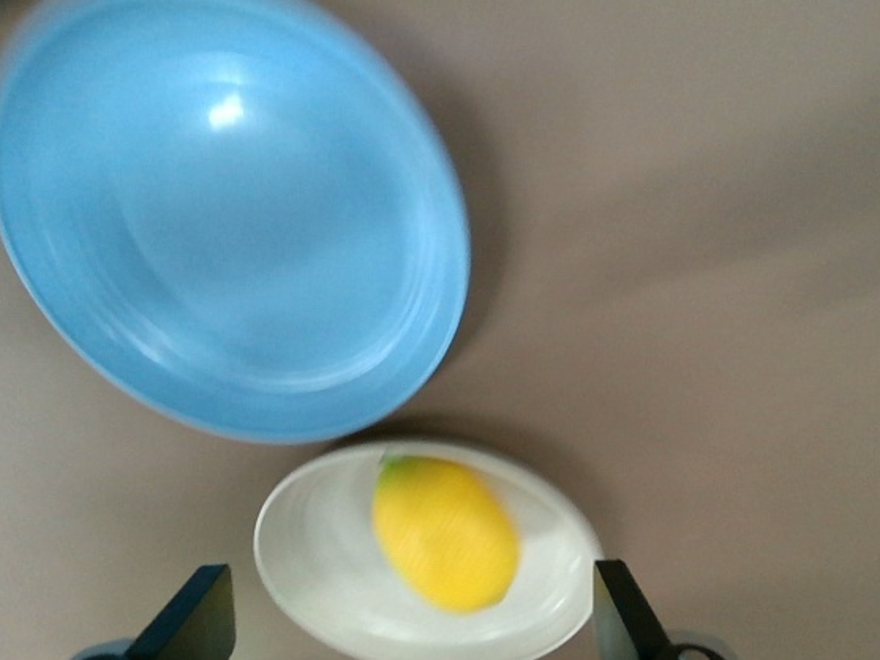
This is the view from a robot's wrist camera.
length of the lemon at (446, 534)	9 centimeters.
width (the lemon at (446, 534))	6 centimeters.
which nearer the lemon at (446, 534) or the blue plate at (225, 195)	The blue plate.
